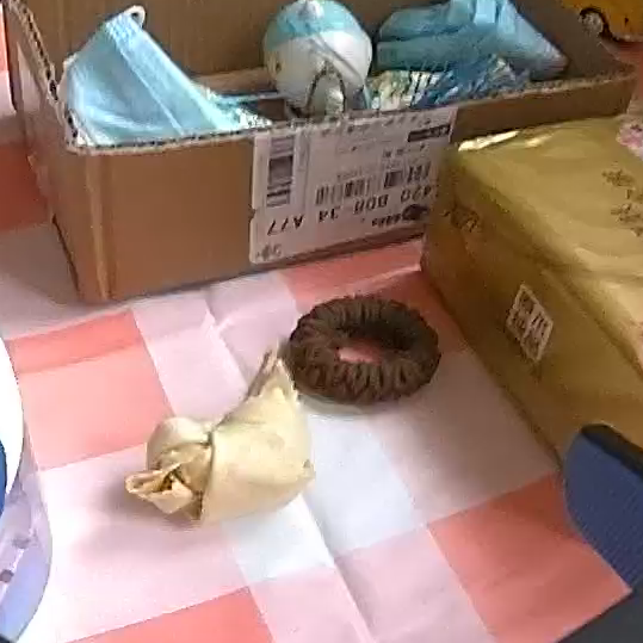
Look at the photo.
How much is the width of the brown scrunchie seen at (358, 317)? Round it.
I'd estimate 2 inches.
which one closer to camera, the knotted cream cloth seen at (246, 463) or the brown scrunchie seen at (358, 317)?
The knotted cream cloth is nearer the lens.
